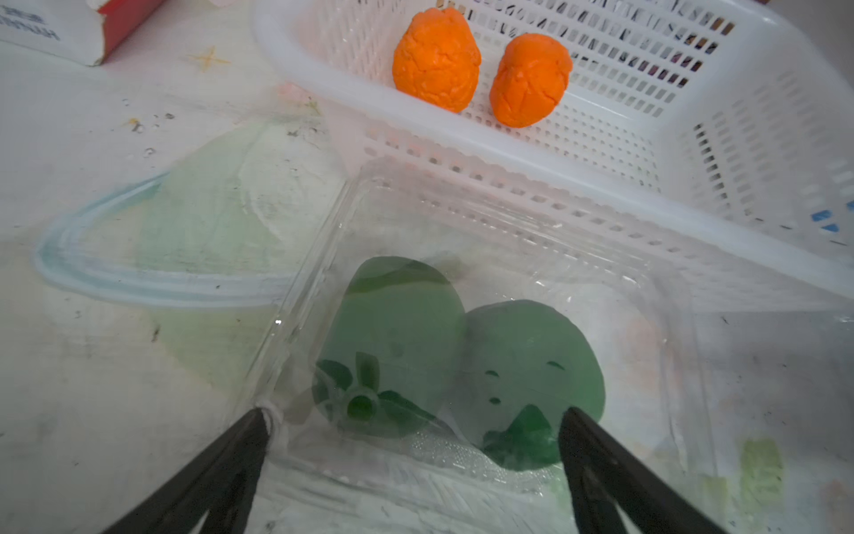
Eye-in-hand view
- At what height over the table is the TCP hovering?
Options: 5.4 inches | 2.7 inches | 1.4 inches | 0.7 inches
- 2.7 inches
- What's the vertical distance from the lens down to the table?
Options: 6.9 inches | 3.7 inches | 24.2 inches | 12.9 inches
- 6.9 inches
